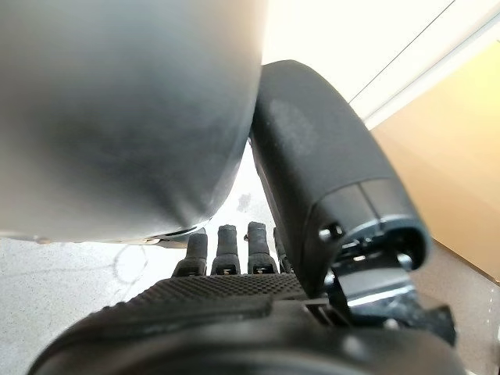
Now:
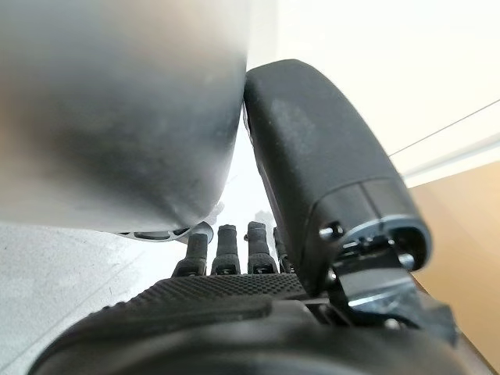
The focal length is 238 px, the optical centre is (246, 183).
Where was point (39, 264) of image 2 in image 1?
[36, 318]
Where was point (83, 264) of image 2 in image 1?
[83, 302]
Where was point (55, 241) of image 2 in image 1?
[44, 289]
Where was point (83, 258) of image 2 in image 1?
[81, 296]
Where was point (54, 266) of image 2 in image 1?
[53, 314]
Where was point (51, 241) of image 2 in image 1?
[41, 291]
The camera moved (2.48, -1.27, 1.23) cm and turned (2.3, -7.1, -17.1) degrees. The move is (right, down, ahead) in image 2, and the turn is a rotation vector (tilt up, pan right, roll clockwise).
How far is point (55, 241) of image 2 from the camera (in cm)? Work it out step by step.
Same point in image 1: (44, 289)
Lens distortion: small
Corrected for the turn = (44, 289) rotated by (-2.3, 7.1, 17.1) degrees = (67, 235)
Parallax in x = 67 - 55 = 12 px
Pixels from centre = 67 - 246 = -179 px
Depth = (focal length * move right - pixels from centre * move ahead) / parallax = (238 * 2.48 - (-179) * 1.23) / 12 = (590.24 - (-220.17)) / 12 = 810.41 / 12 = 67.5 cm
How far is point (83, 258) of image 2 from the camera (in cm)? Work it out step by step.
Same point in image 1: (81, 296)
Lens distortion: small
Corrected for the turn = (81, 296) rotated by (-2.3, 7.1, 17.1) degrees = (94, 252)
Parallax in x = 94 - 83 = 11 px
Pixels from centre = 94 - 246 = -152 px
Depth = (focal length * move right - pixels from centre * move ahead) / parallax = (238 * 2.48 - (-152) * 1.23) / 11 = (590.24 - (-186.96)) / 11 = 777.2 / 11 = 70.7 cm
